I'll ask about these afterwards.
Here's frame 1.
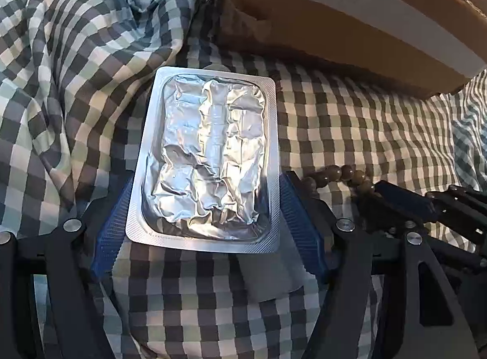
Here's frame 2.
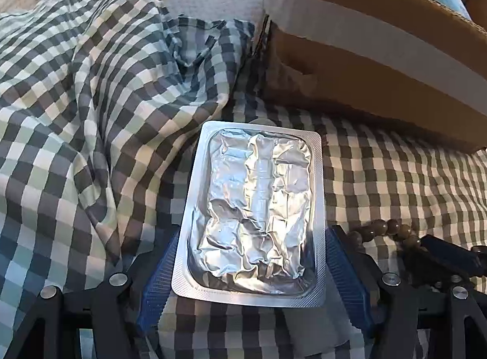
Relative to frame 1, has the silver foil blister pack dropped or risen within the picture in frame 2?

dropped

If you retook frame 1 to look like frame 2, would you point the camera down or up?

up

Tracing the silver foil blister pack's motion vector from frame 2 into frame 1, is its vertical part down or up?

up

